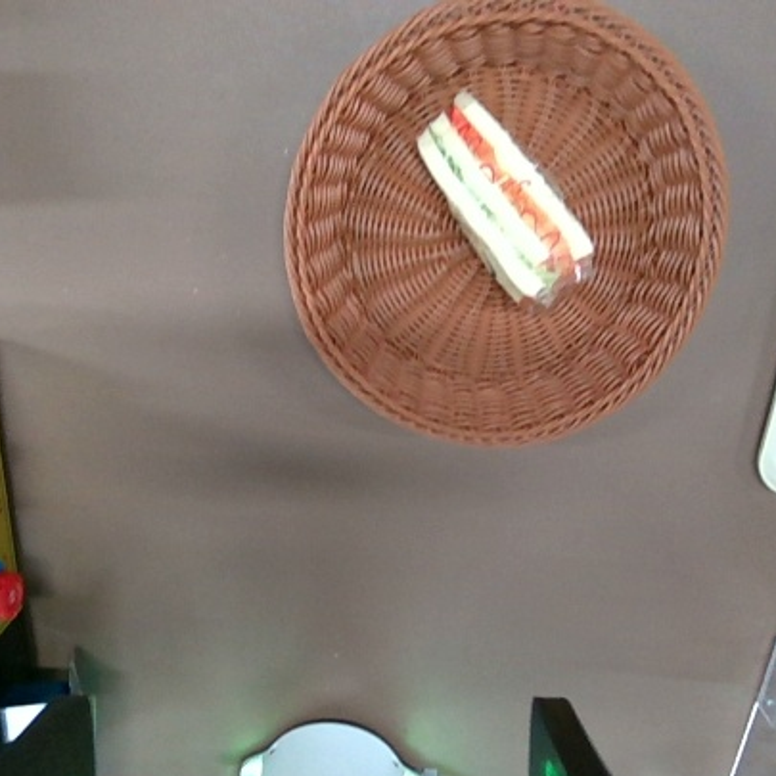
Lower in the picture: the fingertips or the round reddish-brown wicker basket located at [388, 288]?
the fingertips

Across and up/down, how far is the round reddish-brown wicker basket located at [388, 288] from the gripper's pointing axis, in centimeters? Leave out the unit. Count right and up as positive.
+2.6, +12.1

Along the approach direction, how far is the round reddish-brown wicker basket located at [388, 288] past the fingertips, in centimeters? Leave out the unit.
42.0

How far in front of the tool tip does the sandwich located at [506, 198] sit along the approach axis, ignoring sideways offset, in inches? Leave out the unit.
12.5

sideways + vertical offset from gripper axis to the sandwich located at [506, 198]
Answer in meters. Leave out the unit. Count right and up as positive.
+0.095, +0.167

